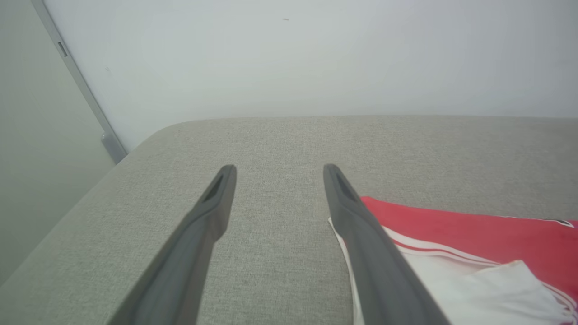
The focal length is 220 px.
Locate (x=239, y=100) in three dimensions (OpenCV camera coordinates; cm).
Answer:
(-14.2, -15.5, 62.1)

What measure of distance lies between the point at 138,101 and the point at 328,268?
0.738 m

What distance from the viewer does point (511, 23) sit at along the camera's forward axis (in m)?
0.441

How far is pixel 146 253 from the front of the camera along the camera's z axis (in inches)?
8.68

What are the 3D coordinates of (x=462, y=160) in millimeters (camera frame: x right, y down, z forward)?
(232, 8, 290)

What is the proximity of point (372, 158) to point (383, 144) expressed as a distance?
45 millimetres

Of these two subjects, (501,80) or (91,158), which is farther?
(91,158)

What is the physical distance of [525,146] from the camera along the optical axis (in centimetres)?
30.7

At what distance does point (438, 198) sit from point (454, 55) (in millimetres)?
428

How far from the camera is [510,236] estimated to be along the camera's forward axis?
19.9 centimetres

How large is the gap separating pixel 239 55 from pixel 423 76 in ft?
1.489

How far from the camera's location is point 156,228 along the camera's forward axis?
24.4cm

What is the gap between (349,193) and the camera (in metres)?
0.087

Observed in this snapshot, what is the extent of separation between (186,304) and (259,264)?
15.7 centimetres

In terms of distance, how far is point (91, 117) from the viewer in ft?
2.212

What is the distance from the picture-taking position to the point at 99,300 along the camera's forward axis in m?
0.188

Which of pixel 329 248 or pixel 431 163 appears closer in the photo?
pixel 329 248

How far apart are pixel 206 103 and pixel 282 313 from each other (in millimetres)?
595

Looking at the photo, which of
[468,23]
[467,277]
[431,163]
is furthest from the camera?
[468,23]

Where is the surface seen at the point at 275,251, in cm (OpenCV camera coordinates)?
(-1.3, 9.2, 21.0)

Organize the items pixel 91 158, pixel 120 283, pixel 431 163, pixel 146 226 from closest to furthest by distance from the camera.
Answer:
pixel 120 283
pixel 146 226
pixel 431 163
pixel 91 158

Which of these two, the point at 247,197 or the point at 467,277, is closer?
the point at 467,277

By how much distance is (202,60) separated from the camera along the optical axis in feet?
1.859
